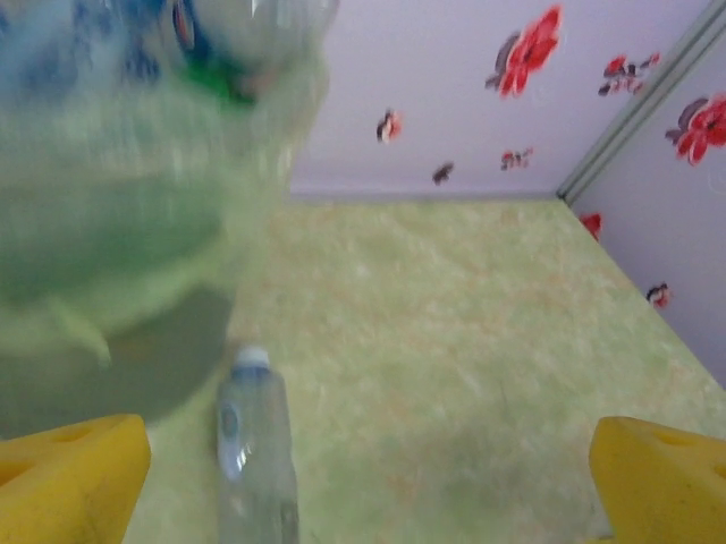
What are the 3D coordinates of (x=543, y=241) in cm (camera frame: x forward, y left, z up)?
(70.5, -28.7, 4.7)

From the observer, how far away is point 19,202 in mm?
128

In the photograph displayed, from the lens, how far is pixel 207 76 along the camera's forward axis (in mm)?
211

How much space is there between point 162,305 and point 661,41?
30.61 inches

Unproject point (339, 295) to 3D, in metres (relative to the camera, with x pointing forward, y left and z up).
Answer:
(0.501, 0.026, -0.027)

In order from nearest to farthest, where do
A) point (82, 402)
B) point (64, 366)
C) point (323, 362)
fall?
1. point (64, 366)
2. point (82, 402)
3. point (323, 362)

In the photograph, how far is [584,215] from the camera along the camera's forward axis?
2.789 ft

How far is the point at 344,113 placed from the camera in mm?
545

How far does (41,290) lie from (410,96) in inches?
19.40

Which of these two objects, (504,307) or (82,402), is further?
(504,307)

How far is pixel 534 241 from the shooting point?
0.696m

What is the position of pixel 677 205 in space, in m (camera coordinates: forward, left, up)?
(0.707, -0.504, 0.106)

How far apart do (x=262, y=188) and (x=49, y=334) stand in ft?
0.343

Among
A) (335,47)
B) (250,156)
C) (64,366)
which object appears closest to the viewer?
(250,156)

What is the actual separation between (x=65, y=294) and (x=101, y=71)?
0.315ft

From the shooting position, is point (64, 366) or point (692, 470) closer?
point (692, 470)

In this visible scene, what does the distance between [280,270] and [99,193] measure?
14.25 inches

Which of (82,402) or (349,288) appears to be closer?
(82,402)

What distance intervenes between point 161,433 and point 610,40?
72.3cm

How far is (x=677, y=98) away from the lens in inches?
27.20

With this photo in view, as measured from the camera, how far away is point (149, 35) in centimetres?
20.2

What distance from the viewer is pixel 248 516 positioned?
0.288 m

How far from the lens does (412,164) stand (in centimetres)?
65.8
